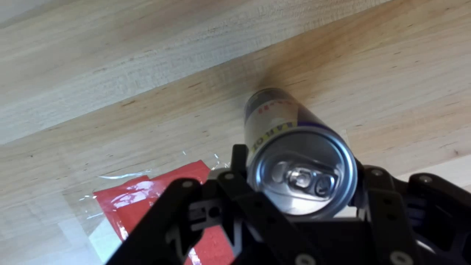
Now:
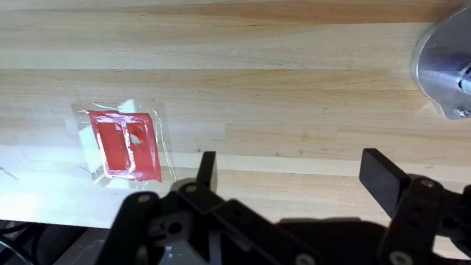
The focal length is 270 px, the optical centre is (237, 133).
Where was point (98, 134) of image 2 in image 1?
[121, 228]
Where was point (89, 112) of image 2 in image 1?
[96, 195]
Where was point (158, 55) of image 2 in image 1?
[194, 45]
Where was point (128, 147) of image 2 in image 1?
hidden
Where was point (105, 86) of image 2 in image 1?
[112, 138]
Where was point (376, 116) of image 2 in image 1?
out of view
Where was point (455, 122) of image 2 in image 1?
out of view
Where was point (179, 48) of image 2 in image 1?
[230, 17]
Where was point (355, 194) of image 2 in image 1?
out of view
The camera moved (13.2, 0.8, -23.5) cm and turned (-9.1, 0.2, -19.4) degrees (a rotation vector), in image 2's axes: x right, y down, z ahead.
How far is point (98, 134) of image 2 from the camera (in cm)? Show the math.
Match in image 1: (121, 228)
Lens distortion: small
With the camera's turn undone = (121, 228) rotated by (9.1, -0.2, 19.4) degrees = (106, 141)
Shift in x = 106 − 98 = 8 px, too small to triangulate
Depth ≈ 54.9 cm
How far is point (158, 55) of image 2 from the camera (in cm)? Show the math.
Match in image 1: (194, 45)
Lens distortion: small
With the camera's turn undone = (194, 45) rotated by (9.1, -0.2, 19.4) degrees = (231, -15)
Shift in x = 231 − 158 = 73 px
Pixels from centre = 231 − 237 = -6 px
Depth = (focal length × move right − pixels from centre × move ahead) ÷ shift = (270 × 13.2 − (-6) × (-23.5)) ÷ 73 = (3564 − 141) ÷ 73 = 3423 ÷ 73 = 46.9 cm
